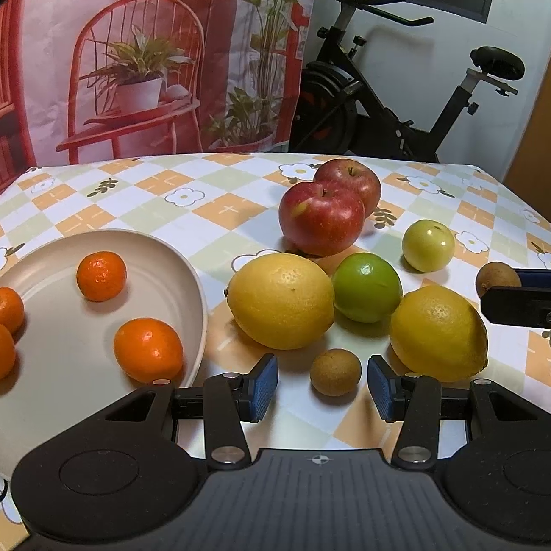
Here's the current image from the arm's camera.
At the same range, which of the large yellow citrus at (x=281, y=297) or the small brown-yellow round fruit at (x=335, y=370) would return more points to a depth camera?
the large yellow citrus
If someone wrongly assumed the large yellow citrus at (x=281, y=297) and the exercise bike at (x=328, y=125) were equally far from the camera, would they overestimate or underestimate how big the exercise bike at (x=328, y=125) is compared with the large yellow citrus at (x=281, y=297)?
underestimate
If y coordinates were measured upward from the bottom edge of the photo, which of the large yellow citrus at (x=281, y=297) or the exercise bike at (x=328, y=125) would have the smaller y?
the large yellow citrus
